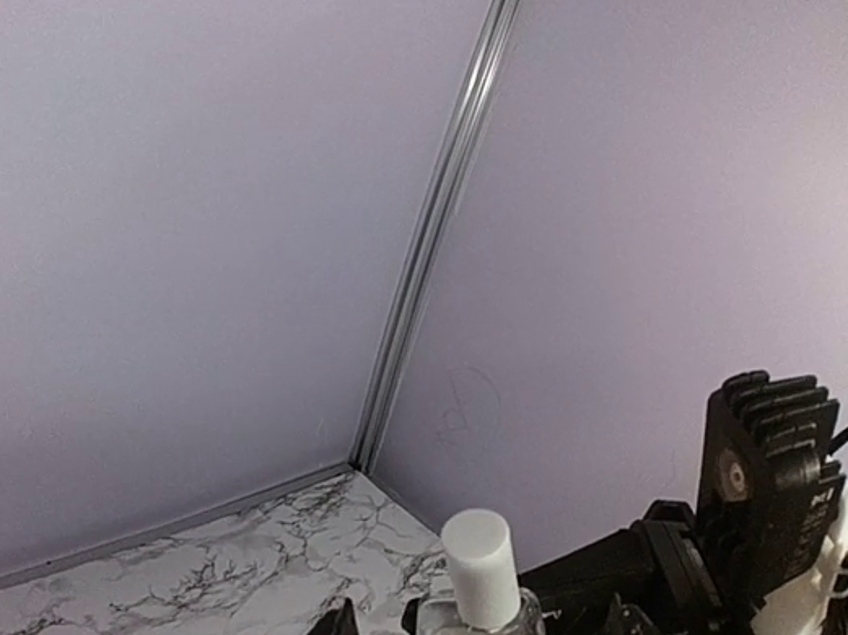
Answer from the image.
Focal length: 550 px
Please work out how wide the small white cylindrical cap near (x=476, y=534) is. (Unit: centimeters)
1.5 cm
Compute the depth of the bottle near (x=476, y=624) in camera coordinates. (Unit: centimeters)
13.1 cm
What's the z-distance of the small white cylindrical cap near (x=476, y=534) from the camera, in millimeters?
120 mm
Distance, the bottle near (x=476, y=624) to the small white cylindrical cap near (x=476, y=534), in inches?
1.2 in
